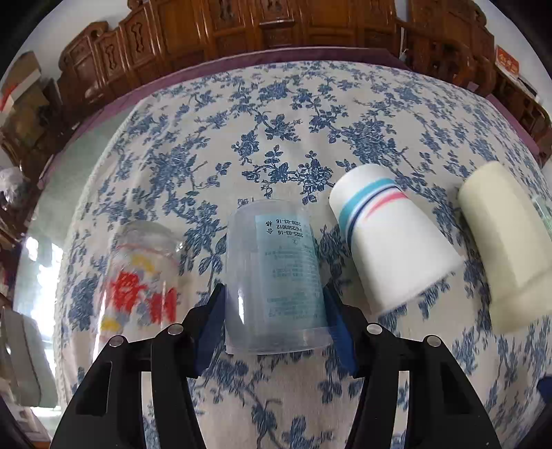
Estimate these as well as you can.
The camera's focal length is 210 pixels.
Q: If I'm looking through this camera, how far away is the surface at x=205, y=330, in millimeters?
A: 77 mm
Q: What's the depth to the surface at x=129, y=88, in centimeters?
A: 78.3 cm
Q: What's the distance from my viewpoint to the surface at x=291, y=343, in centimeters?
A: 8.7 cm
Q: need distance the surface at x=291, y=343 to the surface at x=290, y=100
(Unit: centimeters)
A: 29.6 cm
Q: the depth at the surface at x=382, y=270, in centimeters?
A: 9.9 cm
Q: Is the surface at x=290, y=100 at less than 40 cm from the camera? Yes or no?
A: yes
